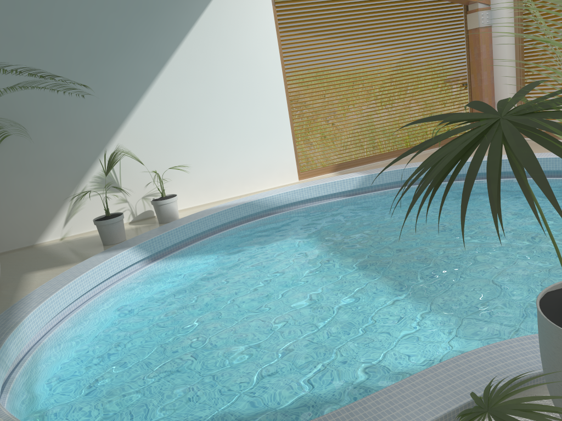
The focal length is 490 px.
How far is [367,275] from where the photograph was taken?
5019 mm

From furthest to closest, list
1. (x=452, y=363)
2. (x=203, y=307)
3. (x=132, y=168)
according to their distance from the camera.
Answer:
(x=132, y=168) → (x=203, y=307) → (x=452, y=363)

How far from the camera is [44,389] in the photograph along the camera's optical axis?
12.7 feet

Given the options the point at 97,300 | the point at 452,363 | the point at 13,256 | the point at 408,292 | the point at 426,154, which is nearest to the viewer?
the point at 452,363

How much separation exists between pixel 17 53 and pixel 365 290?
5802mm

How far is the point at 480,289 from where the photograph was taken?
4335 millimetres

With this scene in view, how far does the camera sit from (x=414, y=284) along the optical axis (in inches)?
183

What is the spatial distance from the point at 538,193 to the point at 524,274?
280cm

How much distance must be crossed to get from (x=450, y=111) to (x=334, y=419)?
13.8 m

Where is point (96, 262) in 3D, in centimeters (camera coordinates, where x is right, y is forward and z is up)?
(-218, 577, -62)

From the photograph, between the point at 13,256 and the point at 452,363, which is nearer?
the point at 452,363

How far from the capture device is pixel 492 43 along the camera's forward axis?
9418mm

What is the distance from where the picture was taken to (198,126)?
794 centimetres

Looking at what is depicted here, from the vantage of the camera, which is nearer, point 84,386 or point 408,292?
point 84,386

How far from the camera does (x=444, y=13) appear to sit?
45.9 ft

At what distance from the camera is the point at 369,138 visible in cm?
1575

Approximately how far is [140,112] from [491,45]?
265 inches

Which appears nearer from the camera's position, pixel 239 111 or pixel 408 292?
pixel 408 292

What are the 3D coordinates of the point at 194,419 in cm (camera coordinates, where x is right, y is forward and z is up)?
(-57, 322, -138)

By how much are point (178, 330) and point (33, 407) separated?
4.22 feet

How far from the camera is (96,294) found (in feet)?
18.8

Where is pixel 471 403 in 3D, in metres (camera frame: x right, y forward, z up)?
(0.97, 2.49, -0.99)

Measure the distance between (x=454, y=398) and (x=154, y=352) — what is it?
259 cm
